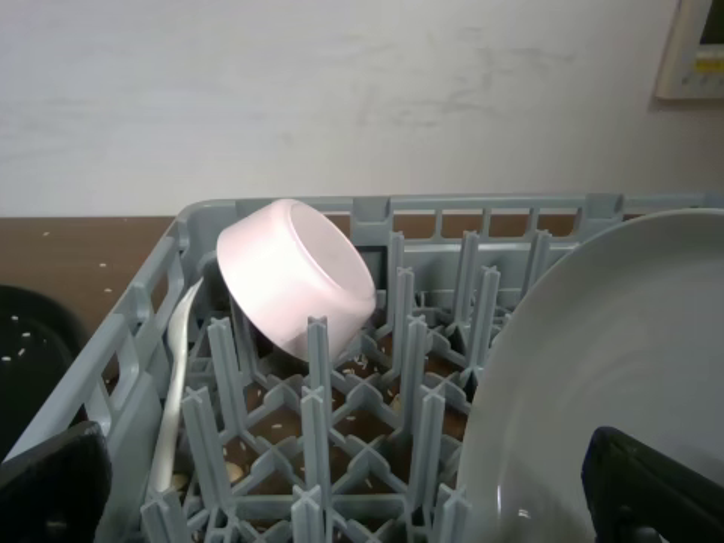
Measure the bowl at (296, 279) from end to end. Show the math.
Actual size ≈ 10.6 cm
Edge pixels: (247, 216), (348, 340)
Apparent size = √((348 − 247)² + (340 − 216)²) = 160 px
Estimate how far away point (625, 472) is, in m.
0.078
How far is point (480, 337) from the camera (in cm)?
34.1
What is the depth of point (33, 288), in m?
0.480
